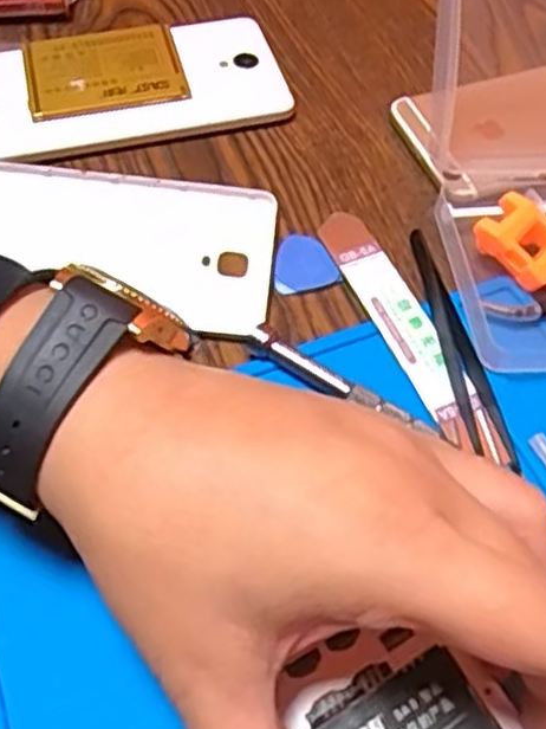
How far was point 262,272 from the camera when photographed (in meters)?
0.333

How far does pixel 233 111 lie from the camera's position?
0.375m

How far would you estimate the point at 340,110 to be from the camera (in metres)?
0.390

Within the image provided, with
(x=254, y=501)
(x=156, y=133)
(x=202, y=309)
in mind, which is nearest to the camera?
(x=254, y=501)

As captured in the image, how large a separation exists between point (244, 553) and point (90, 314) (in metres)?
0.076

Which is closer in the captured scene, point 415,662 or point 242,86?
point 415,662

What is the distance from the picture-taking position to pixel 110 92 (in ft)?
1.198

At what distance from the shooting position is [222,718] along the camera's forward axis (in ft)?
0.715

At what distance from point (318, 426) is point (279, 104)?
0.691 ft

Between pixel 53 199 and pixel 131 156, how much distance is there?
4.4 centimetres

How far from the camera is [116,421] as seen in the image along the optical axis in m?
0.220

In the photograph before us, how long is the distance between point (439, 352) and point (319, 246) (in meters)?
0.065

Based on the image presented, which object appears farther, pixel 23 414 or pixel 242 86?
pixel 242 86

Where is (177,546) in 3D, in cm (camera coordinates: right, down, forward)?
(-2.4, 4.3, 21.1)

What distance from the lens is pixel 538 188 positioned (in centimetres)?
35.8

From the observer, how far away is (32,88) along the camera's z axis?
363mm

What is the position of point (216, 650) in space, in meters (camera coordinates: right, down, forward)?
(-0.014, 0.067, 0.214)

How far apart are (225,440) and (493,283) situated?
6.46 inches

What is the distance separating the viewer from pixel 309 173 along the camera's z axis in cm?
36.6

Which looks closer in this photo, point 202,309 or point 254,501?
point 254,501

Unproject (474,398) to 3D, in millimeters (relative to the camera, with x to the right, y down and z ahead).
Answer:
(71, 10, 308)

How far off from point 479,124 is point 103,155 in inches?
6.86

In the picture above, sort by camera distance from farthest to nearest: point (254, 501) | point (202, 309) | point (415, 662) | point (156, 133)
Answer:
point (156, 133), point (202, 309), point (415, 662), point (254, 501)
